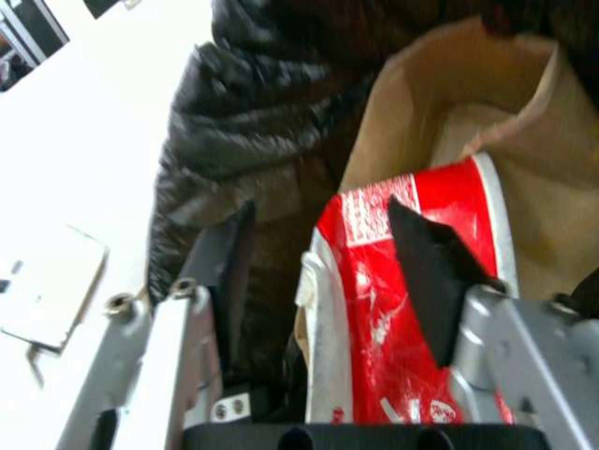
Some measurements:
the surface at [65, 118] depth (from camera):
58.0cm
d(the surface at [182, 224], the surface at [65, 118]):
59.3cm
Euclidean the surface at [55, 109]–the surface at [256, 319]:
60.7cm
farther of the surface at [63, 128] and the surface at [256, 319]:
the surface at [63, 128]
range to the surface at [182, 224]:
16.0cm
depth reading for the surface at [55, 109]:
56.7cm
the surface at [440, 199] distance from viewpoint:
14.9cm
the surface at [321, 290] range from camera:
14.4cm
